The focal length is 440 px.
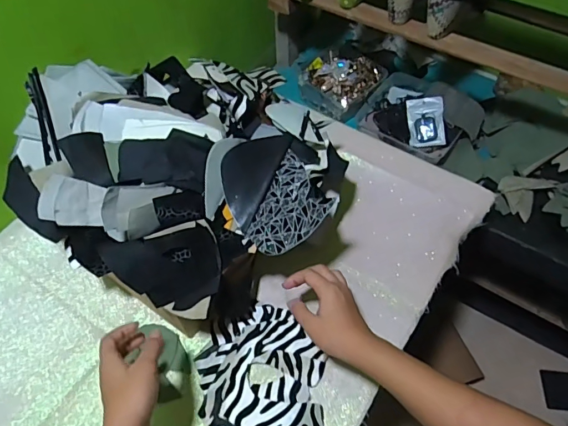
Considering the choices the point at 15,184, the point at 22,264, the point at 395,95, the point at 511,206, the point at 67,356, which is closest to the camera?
the point at 15,184

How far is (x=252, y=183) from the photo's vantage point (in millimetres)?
567

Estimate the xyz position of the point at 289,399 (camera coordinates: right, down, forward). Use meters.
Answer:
(0.007, 0.231, 0.543)

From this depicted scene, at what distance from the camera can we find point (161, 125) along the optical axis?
55.1 centimetres

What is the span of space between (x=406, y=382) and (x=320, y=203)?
211 millimetres

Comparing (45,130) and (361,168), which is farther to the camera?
(361,168)

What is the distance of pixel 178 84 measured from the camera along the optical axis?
0.605 metres

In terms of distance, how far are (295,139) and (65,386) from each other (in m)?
0.439

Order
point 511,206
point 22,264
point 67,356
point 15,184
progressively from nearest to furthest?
1. point 15,184
2. point 67,356
3. point 22,264
4. point 511,206

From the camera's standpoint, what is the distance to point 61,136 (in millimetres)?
535

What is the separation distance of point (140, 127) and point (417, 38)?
50.7cm

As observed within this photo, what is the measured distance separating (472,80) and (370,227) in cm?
59.6

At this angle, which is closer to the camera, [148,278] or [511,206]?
[148,278]

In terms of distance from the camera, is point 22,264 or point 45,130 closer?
point 45,130

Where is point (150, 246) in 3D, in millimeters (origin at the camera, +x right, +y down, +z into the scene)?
(-160, 40, 524)

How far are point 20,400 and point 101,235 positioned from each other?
240mm

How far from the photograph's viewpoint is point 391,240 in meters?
0.667

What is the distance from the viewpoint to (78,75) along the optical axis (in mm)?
537

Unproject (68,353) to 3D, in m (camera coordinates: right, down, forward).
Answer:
(-0.290, 0.189, 0.588)

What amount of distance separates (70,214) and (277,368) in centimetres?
31.5

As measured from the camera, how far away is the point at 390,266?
2.127 ft

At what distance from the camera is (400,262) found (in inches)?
25.63

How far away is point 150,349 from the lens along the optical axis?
17.13 inches
